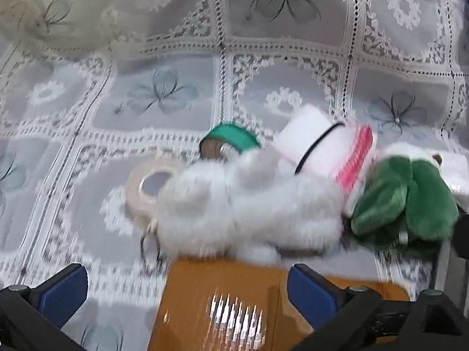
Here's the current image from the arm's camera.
Q: Turning the photo upside down by flipping it top to bottom, on which side would the green plush toy at [405, 205] appear, left or right?
A: right
Q: If my eyes are on the green plush toy at [405, 205] and I'm where the camera is, should I glance left or right to spot the fluffy white plush toy at [240, 209]?
A: left
